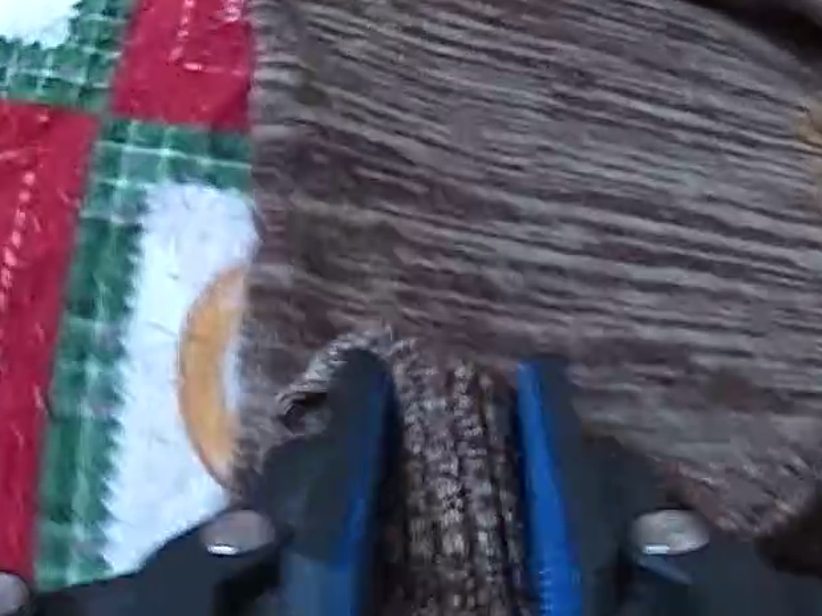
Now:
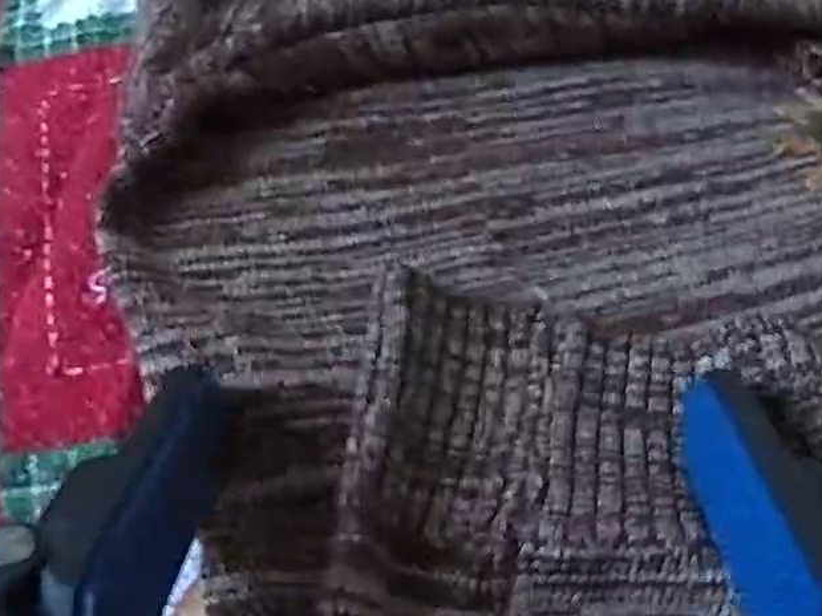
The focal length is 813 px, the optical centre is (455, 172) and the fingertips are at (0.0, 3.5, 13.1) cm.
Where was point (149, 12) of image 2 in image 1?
out of view
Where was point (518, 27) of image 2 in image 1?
out of view
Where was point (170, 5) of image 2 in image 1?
out of view
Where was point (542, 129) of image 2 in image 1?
[617, 30]
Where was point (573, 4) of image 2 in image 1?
out of view
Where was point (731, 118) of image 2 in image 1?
[764, 89]
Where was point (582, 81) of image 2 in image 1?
[660, 8]
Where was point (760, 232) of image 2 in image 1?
[754, 184]
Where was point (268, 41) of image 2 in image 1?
out of view
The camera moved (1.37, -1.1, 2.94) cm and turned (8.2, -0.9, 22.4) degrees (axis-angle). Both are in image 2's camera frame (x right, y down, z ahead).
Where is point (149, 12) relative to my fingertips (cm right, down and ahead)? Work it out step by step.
Same point in image 1: out of view, so can't triangulate
Depth by eye ≈ 15.5 cm
Right of the camera ≈ -6.2 cm
Down from the camera ≈ -3.2 cm
Offset = (right, down, depth) − fingertips = (-6.2, -3.2, 15.5) − (0.0, 3.5, 13.1) = (-6.2, -6.7, 2.4) cm
Is that point where the fingertips would close? no
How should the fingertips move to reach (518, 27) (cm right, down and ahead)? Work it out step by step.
Same point in image 1: out of view, so can't triangulate
Depth by eye ≈ 16.5 cm
Right of the camera = (x − centre x) × depth / focal length = (518 − 455) × 16.5 / 813 = 1.3 cm
Down from the camera = (y − centre y) × depth / focal length = (27 − 172) × 16.5 / 813 = -2.9 cm
Offset = (right, down, depth) − fingertips = (1.3, -2.9, 16.5) − (0.0, 3.5, 13.1) = (1.3, -6.4, 3.4) cm
Is that point where the fingertips would close? no
